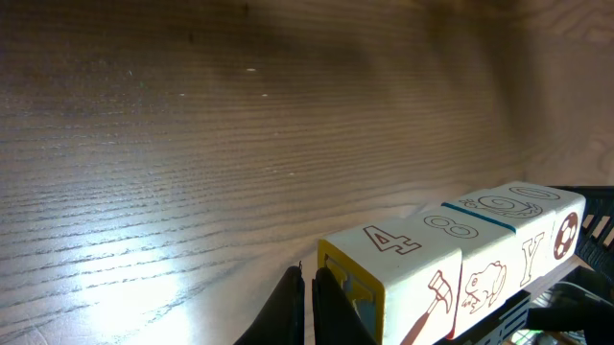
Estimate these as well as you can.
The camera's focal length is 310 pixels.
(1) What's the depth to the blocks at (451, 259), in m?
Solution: 0.093 m
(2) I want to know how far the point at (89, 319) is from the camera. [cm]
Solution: 17.3 cm
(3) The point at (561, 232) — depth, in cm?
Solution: 12.5 cm
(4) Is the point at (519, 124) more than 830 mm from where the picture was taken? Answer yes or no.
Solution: no
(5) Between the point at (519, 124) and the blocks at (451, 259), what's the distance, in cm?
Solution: 40.3 cm
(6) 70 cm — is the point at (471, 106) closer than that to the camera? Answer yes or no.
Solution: yes
